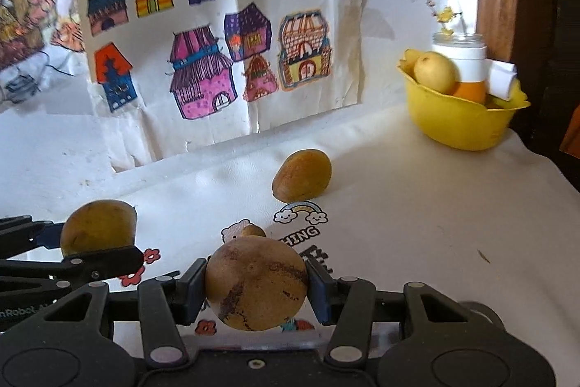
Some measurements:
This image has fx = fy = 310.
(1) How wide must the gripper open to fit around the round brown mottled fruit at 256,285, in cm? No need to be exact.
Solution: roughly 4 centimeters
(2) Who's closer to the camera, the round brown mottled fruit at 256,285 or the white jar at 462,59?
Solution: the round brown mottled fruit
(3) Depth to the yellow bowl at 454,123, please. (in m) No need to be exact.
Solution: roughly 0.34 meters
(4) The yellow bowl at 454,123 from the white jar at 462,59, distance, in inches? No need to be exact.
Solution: roughly 4 inches
